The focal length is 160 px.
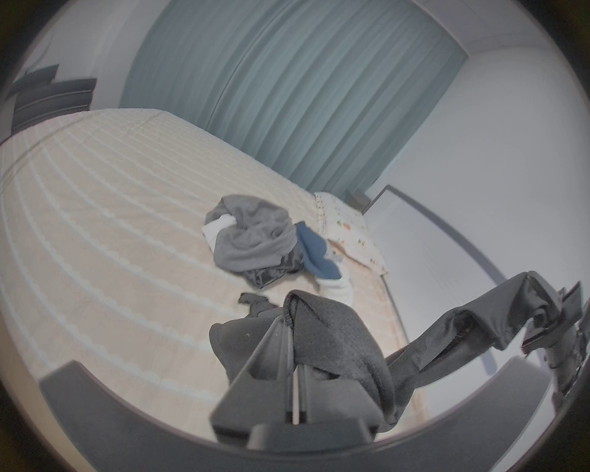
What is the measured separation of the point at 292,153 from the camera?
139.4 cm

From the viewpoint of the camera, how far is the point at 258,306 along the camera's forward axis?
0.994ft

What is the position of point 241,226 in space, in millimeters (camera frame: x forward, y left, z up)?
(388, 134, 22)

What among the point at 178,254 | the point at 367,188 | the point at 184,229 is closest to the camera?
the point at 178,254

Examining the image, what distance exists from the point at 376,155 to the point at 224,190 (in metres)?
1.445

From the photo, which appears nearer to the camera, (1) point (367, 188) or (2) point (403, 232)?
(2) point (403, 232)

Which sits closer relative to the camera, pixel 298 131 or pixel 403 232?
pixel 403 232

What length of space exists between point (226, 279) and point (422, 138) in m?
1.696

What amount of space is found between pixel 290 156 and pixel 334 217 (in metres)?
0.904

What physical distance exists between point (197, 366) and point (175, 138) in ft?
3.321

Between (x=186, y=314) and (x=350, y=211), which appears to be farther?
(x=350, y=211)

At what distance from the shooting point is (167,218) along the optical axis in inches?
12.98

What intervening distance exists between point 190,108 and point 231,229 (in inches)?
69.35

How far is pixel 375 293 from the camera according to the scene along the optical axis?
66.5 cm

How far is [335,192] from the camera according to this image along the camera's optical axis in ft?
5.321

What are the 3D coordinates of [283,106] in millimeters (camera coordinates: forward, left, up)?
(1166, 99, 1142)

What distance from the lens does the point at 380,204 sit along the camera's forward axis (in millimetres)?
1129

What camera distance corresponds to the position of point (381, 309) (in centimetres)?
59.5

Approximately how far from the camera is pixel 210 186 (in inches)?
21.11

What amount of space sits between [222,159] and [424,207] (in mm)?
1165

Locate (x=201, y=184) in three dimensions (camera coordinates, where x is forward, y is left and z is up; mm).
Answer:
(512, 338, 186)

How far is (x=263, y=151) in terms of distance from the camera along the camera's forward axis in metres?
1.398

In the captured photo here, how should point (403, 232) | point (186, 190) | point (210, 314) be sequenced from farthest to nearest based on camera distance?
point (403, 232) > point (186, 190) > point (210, 314)
